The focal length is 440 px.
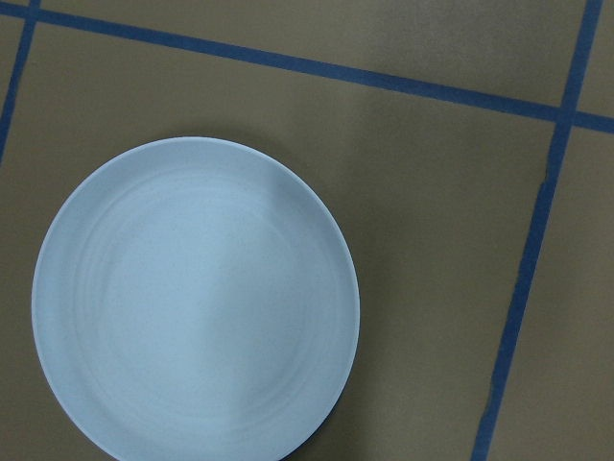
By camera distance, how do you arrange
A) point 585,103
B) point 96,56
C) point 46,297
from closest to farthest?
point 585,103
point 46,297
point 96,56

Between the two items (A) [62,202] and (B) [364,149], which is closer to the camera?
(B) [364,149]

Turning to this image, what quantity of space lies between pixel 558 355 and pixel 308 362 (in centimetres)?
16.4

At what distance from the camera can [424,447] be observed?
0.979 feet

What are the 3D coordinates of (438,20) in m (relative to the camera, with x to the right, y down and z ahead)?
(0.089, -0.142, 0.303)

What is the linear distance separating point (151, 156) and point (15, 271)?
0.147 meters

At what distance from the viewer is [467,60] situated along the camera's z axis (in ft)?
0.983

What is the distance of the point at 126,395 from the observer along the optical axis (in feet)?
1.028

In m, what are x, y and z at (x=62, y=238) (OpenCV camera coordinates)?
(-0.172, 0.007, 0.310)

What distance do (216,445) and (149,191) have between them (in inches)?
7.15

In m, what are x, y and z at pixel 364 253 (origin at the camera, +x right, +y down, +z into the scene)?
(0.039, 0.017, 0.307)

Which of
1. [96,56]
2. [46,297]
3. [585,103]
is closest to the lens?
[585,103]

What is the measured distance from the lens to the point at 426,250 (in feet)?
0.987

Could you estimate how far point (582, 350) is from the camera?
0.942 feet

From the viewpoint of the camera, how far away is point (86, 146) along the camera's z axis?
33.4 cm

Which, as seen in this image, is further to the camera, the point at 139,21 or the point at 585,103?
the point at 139,21

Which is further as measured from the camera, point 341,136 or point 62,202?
point 62,202

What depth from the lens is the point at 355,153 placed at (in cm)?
30.9

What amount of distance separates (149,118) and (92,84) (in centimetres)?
5.3

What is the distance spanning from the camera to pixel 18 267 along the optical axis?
1.111 feet

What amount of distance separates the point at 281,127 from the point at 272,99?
0.069 ft

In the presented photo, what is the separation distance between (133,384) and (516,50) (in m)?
0.350

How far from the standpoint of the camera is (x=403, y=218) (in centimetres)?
30.4
